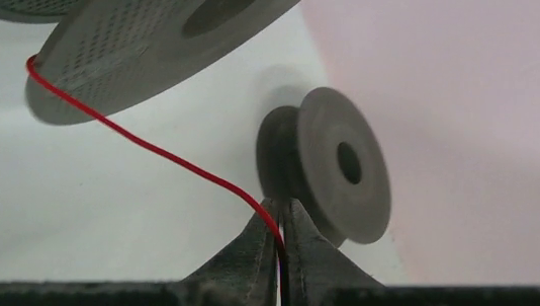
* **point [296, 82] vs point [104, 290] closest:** Point [104, 290].
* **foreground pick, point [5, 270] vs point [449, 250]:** Point [5, 270].
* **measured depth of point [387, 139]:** 69.2 centimeters.
